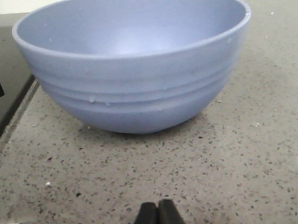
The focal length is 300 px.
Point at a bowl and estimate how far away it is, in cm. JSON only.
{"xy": [133, 68], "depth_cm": 14.6}
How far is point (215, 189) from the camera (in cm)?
17.4
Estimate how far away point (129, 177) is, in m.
0.185
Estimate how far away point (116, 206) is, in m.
0.167
